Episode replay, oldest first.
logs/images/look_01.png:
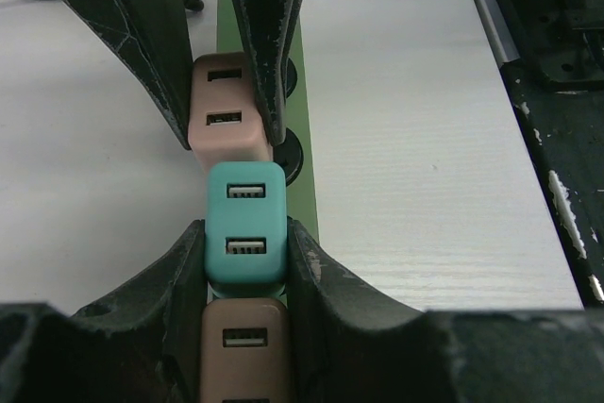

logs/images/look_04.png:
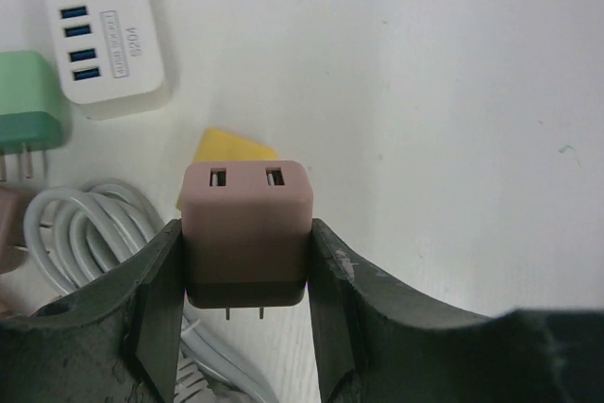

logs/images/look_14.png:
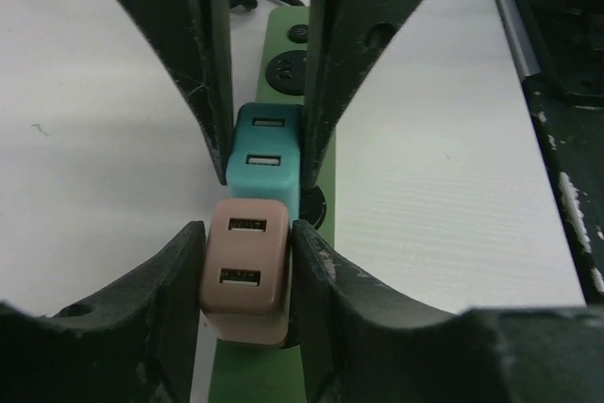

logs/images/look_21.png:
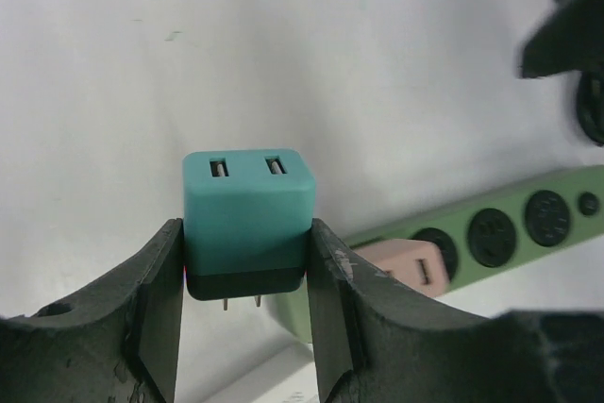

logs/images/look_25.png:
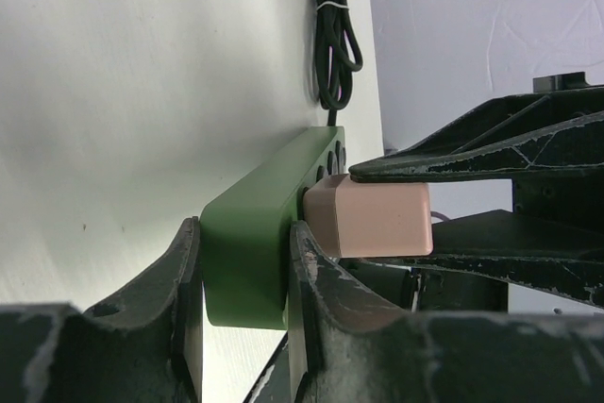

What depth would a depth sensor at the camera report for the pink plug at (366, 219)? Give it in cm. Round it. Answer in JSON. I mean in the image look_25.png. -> {"value_cm": 15}
